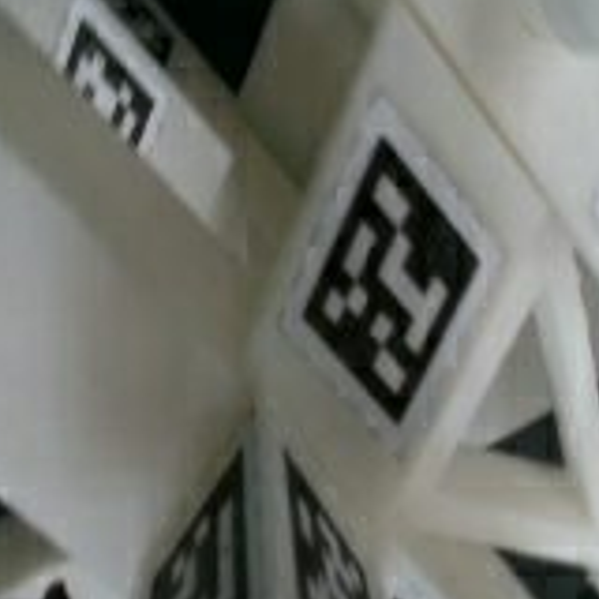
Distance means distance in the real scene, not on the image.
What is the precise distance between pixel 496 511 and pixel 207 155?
0.09 meters

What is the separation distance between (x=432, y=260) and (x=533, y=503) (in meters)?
0.04

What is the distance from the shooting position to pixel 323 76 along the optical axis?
0.591ft

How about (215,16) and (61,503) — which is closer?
(61,503)

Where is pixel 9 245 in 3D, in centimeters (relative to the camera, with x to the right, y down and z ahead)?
(-4.1, -0.4, 8.3)

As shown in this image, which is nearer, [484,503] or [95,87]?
[484,503]

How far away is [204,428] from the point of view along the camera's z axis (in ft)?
0.30

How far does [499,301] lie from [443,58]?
25 millimetres

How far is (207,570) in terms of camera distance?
0.07m

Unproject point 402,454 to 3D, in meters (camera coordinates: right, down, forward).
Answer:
(0.017, 0.015, 0.100)

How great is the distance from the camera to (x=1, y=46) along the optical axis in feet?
0.30

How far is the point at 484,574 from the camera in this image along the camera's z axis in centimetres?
11.8

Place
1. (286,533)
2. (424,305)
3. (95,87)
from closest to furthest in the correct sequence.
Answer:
(286,533)
(424,305)
(95,87)

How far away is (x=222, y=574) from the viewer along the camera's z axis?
0.249ft

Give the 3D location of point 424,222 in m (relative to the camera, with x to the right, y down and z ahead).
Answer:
(0.019, -0.007, 0.091)

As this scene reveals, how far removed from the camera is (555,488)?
0.12 meters

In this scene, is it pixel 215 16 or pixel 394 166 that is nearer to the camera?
pixel 394 166

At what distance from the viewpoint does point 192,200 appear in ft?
0.52

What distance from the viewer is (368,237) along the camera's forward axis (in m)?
0.09

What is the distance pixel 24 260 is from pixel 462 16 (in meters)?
0.07

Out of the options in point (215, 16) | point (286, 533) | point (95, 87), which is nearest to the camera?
point (286, 533)

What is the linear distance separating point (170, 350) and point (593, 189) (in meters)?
0.07
